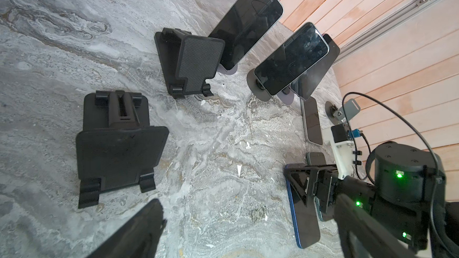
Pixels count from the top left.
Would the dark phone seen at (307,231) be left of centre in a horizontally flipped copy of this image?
yes
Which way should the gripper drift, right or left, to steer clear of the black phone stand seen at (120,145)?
right
